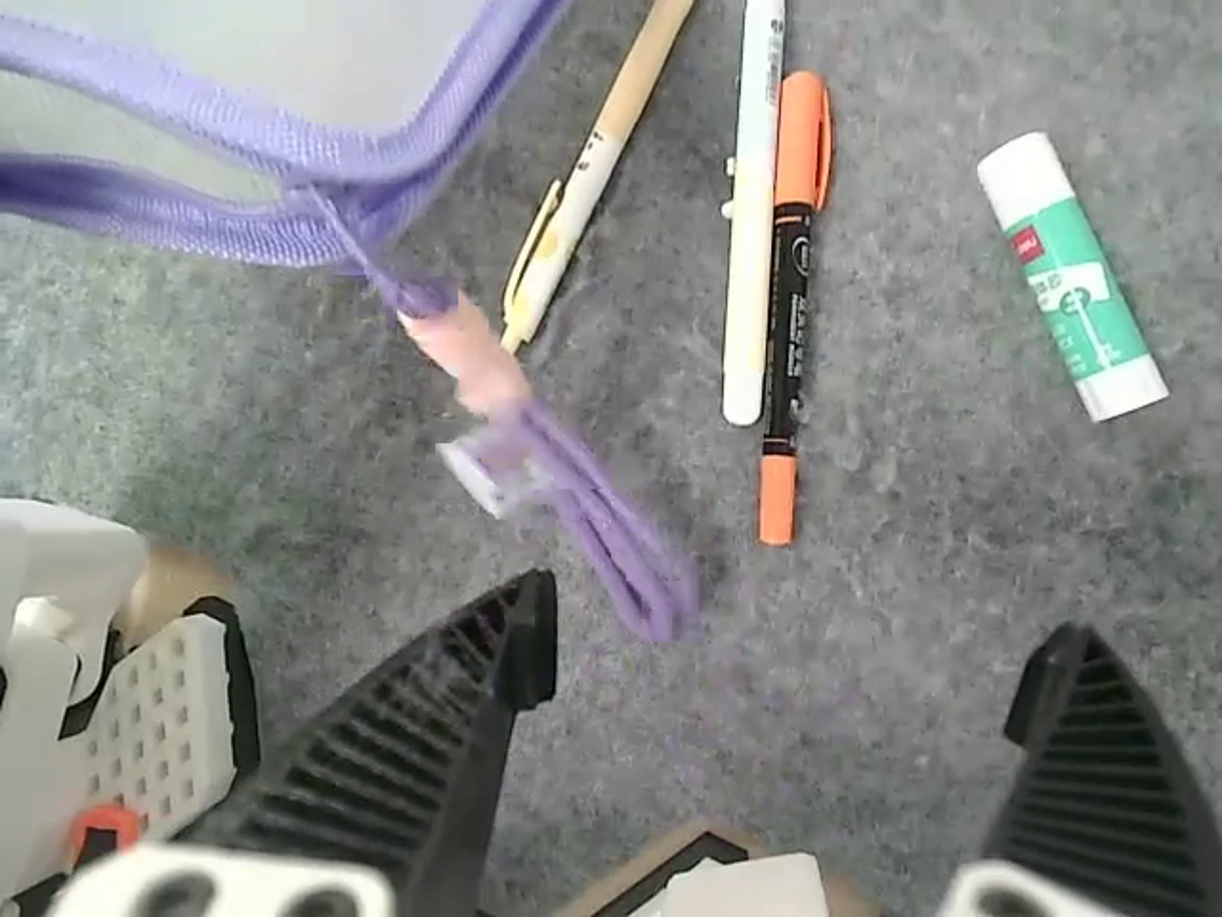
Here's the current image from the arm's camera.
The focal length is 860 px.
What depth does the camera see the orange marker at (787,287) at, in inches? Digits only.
10.1
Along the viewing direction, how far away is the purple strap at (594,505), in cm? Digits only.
26.6
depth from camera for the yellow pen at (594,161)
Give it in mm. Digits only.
270
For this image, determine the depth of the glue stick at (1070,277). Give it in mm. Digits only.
238
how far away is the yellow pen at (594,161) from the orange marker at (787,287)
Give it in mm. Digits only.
73
